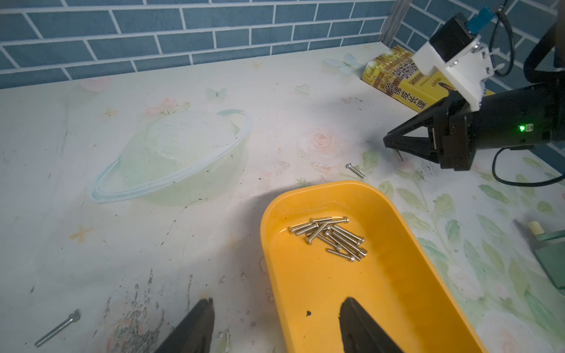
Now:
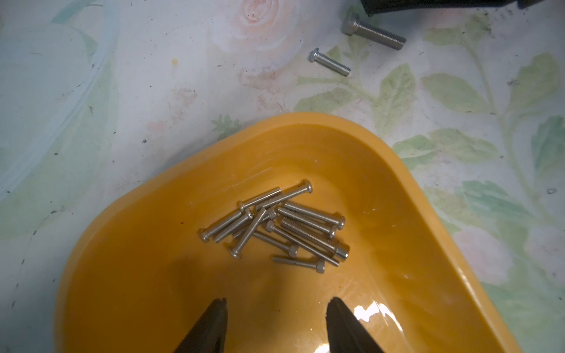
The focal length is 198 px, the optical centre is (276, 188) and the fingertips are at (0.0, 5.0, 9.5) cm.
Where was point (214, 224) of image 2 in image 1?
[297, 225]
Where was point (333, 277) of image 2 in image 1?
[357, 266]
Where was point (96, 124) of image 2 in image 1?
[233, 163]
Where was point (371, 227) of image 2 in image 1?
[377, 242]
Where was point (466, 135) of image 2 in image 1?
[417, 217]
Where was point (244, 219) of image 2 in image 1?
[314, 226]
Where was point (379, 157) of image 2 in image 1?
[390, 207]
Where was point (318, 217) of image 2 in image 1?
[350, 235]
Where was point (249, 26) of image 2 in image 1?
[317, 145]
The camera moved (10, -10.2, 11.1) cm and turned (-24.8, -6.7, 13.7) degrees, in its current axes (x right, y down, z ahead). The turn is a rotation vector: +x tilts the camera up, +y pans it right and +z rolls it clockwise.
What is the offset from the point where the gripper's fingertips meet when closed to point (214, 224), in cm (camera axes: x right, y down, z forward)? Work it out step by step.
In image 1: (297, 225)
Lens distortion: small
With the camera's turn undone = (297, 225) rotated by (24.8, 6.7, -13.7) degrees = (320, 129)
Disparity in x = 320 − 214 = 106 px
Pixels from centre = 320 − 276 = 44 px
Depth = (focal length × move right − pixels from centre × move ahead) ÷ disparity = (198 × 10 − 44 × 11.1) ÷ 106 = (1980 − 488.4) ÷ 106 = 1491.6 ÷ 106 = 14.1 cm
Right of the camera ≈ -4.4 cm
Down from the camera ≈ 2.3 cm
Offset = (right, down, depth) − fingertips = (-4.4, 2.3, 14.1) − (0.0, 5.0, 9.5) = (-4.4, -2.7, 4.6) cm
Is that point where the fingertips would close? no
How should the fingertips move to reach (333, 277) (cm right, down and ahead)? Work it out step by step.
In image 1: (357, 266)
Lens distortion: small
With the camera's turn undone = (357, 266) rotated by (24.8, 6.7, -13.7) degrees = (387, 155)
Disparity in y = 155 − 277 = -122 px
Pixels from centre = 155 − 188 = -33 px
Depth = (focal length × move down − pixels from centre × move ahead) ÷ disparity = (198 × (-10.2) − (-33) × 11.1) ÷ (-122) = (-2019.6 − (-366.3)) ÷ (-122) = -1653.3 ÷ (-122) = 13.6 cm
Right of the camera ≈ 3.9 cm
Down from the camera ≈ 5.7 cm
Offset = (right, down, depth) − fingertips = (3.9, 5.7, 13.6) − (0.0, 5.0, 9.5) = (3.9, 0.7, 4.1) cm
Is that point where the fingertips would close? no
